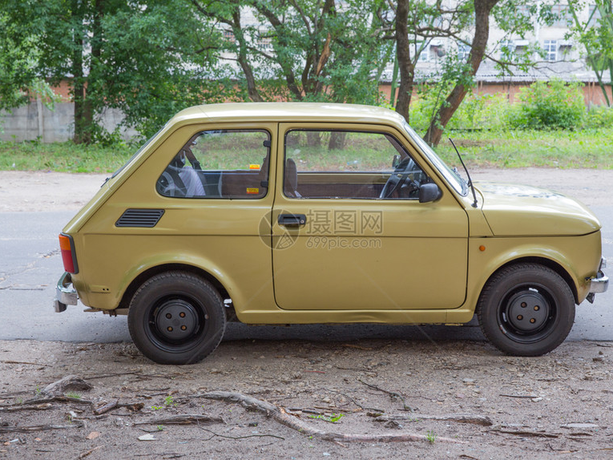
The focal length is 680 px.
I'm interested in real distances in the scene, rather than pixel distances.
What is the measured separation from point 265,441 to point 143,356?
5.89 ft

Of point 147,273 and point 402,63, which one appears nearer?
point 147,273

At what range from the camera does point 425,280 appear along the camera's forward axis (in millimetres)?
4775

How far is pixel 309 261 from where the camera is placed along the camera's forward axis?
4.72 m

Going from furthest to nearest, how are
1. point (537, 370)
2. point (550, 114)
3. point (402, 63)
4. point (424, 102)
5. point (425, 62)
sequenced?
point (425, 62) → point (550, 114) → point (424, 102) → point (402, 63) → point (537, 370)

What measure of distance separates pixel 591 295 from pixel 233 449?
3047mm

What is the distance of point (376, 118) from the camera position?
15.7 feet

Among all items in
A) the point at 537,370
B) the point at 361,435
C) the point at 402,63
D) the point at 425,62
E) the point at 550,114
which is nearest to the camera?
the point at 361,435

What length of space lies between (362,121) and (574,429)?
2413 mm

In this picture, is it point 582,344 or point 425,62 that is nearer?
point 582,344

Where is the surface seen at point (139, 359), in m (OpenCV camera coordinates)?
(-1.25, 0.97, 5.08)

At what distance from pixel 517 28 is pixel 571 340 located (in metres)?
16.1

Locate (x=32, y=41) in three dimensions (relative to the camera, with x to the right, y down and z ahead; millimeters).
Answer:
(-8647, -5957, 21524)

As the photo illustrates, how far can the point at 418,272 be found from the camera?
4.76m

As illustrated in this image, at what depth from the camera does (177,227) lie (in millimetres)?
4704

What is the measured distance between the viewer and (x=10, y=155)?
2036 centimetres

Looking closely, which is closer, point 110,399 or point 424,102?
point 110,399

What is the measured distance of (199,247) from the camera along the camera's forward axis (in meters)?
4.72

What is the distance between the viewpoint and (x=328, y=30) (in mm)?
19834

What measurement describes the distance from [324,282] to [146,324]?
4.25 ft

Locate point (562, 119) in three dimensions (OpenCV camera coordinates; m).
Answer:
(11.24, -4.86, 29.37)

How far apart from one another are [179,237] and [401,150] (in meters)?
1.68

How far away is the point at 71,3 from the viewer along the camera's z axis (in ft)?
69.1
